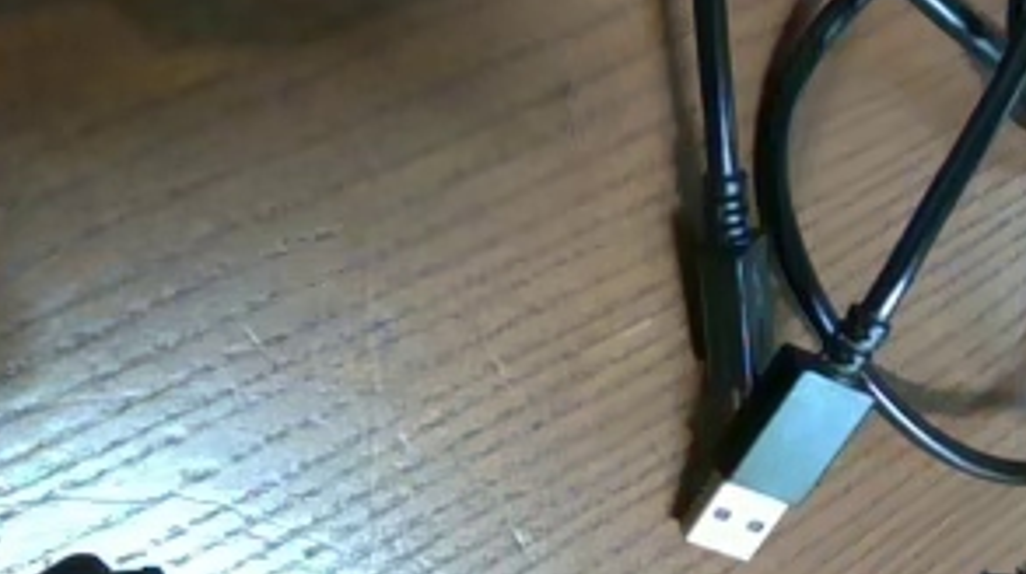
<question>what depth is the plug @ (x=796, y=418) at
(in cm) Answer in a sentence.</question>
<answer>The plug @ (x=796, y=418) lies at roughly 16.6 centimetres from the camera.</answer>
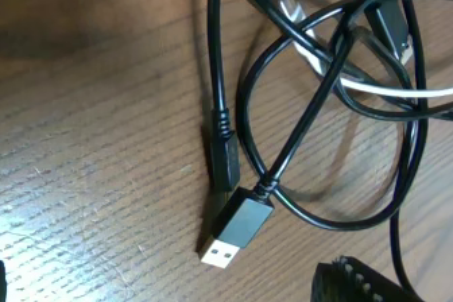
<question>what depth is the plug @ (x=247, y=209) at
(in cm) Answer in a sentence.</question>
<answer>The plug @ (x=247, y=209) lies at roughly 16.6 centimetres from the camera.</answer>
